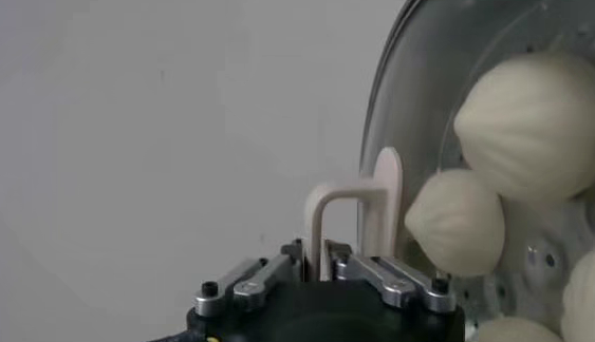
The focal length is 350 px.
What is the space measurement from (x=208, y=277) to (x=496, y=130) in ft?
1.42

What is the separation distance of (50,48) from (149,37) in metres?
0.14

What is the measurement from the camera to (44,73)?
0.47 m

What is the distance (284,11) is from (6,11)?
0.37 m

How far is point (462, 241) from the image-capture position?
230mm

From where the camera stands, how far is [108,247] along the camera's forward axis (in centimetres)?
48.8

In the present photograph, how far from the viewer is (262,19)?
1.522 ft

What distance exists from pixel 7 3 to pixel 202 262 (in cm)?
43.5

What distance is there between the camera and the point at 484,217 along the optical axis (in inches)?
8.83

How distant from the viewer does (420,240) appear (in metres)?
0.26

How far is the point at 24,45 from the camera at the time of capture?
46.2 centimetres

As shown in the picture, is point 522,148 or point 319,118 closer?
point 522,148

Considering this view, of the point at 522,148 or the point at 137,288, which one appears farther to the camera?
the point at 137,288

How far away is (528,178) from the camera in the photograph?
171 mm

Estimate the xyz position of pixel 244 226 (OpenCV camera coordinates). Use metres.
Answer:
(-0.075, 0.078, 0.494)

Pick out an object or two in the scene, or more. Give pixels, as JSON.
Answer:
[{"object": "clear glass cover", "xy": [420, 96]}]

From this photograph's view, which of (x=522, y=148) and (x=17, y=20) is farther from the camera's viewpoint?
(x=17, y=20)

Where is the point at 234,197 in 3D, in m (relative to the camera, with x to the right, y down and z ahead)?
(-0.089, 0.038, 0.489)
